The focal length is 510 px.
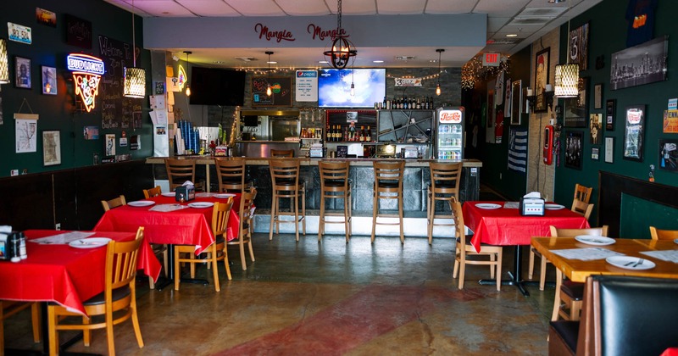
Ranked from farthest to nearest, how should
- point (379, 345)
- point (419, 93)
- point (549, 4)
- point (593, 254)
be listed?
1. point (419, 93)
2. point (549, 4)
3. point (379, 345)
4. point (593, 254)

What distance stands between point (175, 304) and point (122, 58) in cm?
460

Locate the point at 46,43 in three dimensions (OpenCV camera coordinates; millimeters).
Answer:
(-3449, -1582, 6062)

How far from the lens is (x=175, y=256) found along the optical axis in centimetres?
508

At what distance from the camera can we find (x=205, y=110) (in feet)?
37.6

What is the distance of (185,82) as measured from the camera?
33.7 ft

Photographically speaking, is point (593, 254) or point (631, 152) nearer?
point (593, 254)

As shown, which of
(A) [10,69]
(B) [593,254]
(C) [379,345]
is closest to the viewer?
(B) [593,254]

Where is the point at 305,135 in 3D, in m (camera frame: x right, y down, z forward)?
(-0.75, -0.95, 11.45)

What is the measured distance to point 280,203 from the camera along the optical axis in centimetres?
809

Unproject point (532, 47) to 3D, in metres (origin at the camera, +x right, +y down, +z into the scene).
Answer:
(3.86, -2.60, 10.27)

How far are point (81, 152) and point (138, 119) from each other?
1.62m

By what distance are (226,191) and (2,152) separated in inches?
117

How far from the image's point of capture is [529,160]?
10.4m

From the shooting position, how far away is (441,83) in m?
11.2

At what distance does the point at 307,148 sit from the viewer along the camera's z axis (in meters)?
11.4

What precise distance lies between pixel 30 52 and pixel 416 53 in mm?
5846

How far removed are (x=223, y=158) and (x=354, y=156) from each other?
3.71 m

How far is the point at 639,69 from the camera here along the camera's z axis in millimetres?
5965

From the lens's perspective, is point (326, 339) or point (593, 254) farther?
point (326, 339)

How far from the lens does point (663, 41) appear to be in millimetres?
5426

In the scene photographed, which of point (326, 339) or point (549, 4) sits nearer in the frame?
point (326, 339)

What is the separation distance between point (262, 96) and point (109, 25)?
4.46 meters
